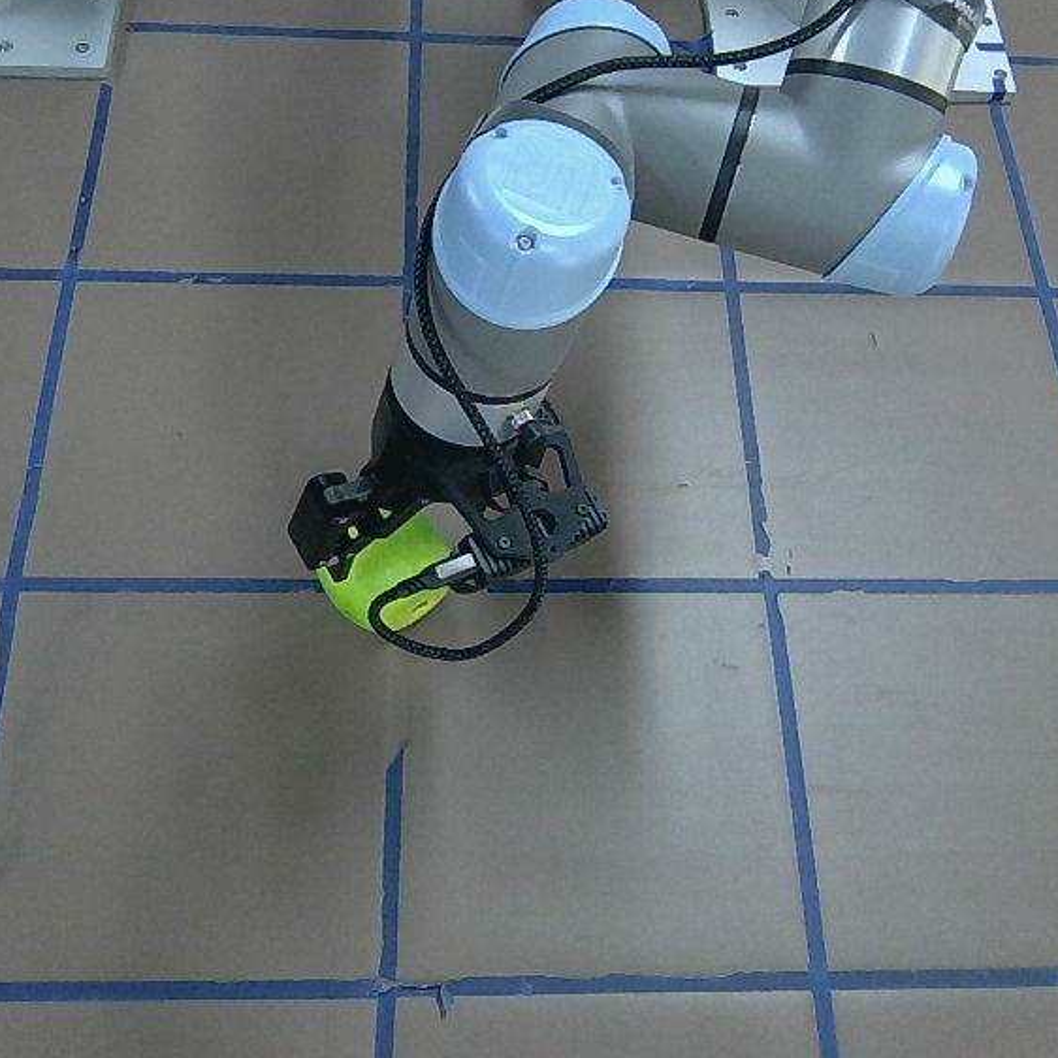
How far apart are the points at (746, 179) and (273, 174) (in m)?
0.527
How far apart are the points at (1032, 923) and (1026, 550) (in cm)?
23.8
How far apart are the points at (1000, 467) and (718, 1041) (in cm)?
42.9
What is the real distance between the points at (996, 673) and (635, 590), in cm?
23.7
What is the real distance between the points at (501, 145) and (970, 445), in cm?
52.8
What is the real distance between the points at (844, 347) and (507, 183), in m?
0.508
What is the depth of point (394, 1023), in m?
0.725
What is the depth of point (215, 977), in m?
0.732
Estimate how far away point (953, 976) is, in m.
0.748
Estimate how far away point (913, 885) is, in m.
0.776
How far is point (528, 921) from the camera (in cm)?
75.7
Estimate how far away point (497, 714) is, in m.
0.814
